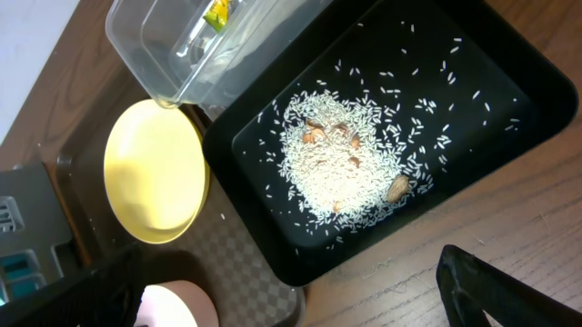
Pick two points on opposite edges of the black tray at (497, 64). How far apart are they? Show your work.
Real size ≈ 27.8 cm
Opposite edges: (230, 196), (510, 27)
Size in the image = √((510 − 230)² + (196 − 27)²) = 327 px
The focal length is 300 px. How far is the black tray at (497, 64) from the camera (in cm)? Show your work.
Depth = focal length × real size / size in the image = 300 × 27.8 / 327 = 25.5 cm
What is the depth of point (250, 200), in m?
0.33
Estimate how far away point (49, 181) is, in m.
0.52
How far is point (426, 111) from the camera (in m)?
0.26
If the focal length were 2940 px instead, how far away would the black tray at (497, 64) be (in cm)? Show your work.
Depth = focal length × real size / size in the image = 2940 × 27.8 / 327 = 249.9 cm
